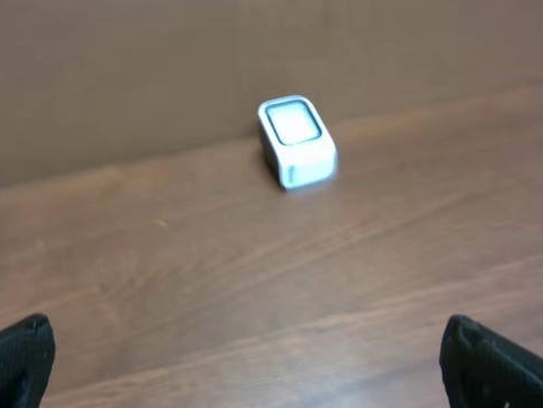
> From where this photo was taken, how far away is the scanner near (296, 139)? No need to be exact. Don't use digits.
Fifty-five centimetres
> How far away does the spot at (481, 282) sit from the point where this was shot? No need to be exact. Don't use digits.
Forty-five centimetres
> I'd like the distance from the camera to the spot at (475, 278). No need to be exact. Don't use digits.
Forty-six centimetres
> Camera distance of the spot at (465, 359)? No need to be exact. Don't use digits.
Nine centimetres
> How far is the spot at (448, 119) from where the picture was taken? No need to be exact. Don't use digits.
Seventy-one centimetres
> How far off is the spot at (80, 222) from whoever took this picture? No need to be exact. Don't use digits.
Fifty-two centimetres
> Measure how far the spot at (481, 282) and the spot at (352, 274) are from each other. No need to be exact. Don't use digits.
Fifteen centimetres
